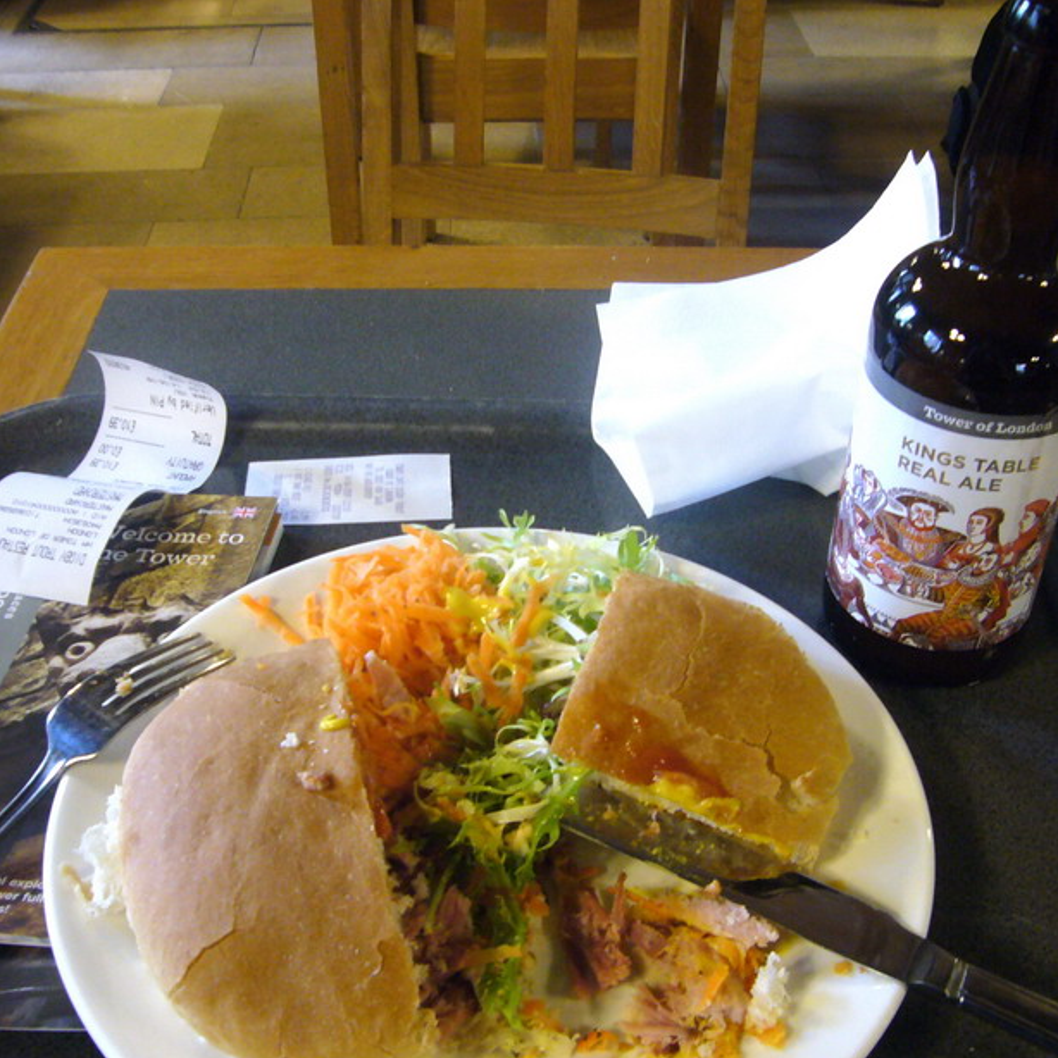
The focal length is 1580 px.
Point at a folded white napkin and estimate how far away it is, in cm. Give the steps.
Location: (752, 360)
Edges: (617, 467), (938, 209)
Span in the image = sqrt((938 - 617)^2 + (467 - 209)^2) = 412 px
Physical span: about 14.3 cm
Depth = focal length * physical span / span in the image = 1580 * 14.3 / 412 = 54.8 cm
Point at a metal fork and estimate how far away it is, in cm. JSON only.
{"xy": [64, 750], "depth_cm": 43.2}
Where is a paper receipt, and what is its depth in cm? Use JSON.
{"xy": [97, 490], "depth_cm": 52.8}
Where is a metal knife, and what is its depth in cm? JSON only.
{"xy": [933, 967], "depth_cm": 37.2}
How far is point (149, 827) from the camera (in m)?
0.376
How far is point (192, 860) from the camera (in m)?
0.366
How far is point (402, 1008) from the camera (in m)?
0.353
